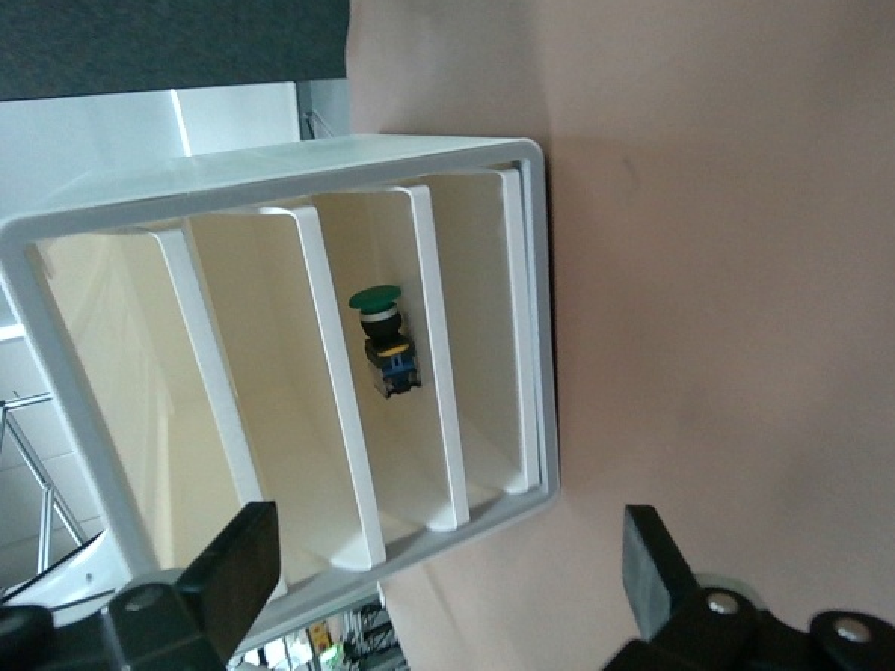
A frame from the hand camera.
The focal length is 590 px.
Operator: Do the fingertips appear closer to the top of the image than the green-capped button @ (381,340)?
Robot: no
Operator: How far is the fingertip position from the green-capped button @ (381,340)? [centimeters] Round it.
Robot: 27
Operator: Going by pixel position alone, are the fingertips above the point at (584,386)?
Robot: no
